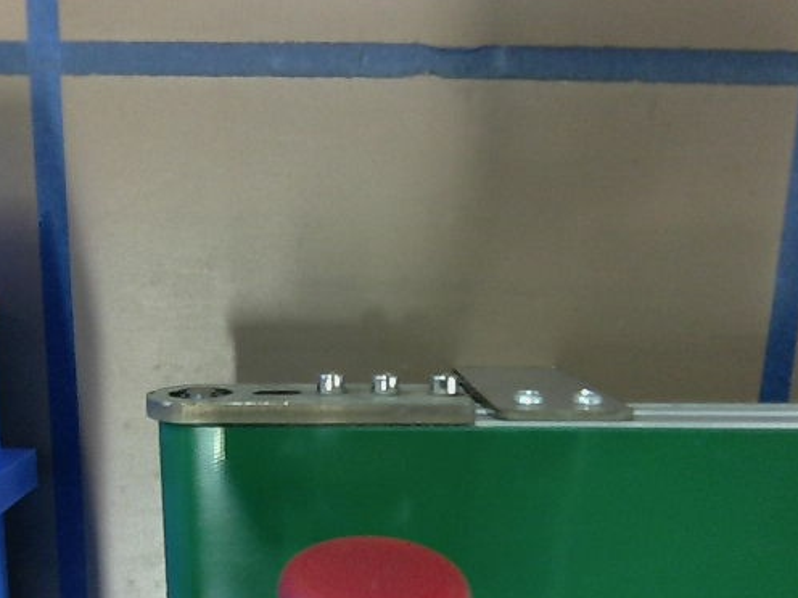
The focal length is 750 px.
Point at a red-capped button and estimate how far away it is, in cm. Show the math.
Location: (357, 590)
Edge pixels: (279, 593), (470, 593)
Apparent size = 470 - 279 = 191 px
True size ~ 3.8 cm
Depth = focal length * true size / apparent size = 750 * 3.8 / 191 = 14.9 cm
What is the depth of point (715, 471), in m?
0.185
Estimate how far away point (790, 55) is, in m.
0.228
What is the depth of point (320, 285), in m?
0.245
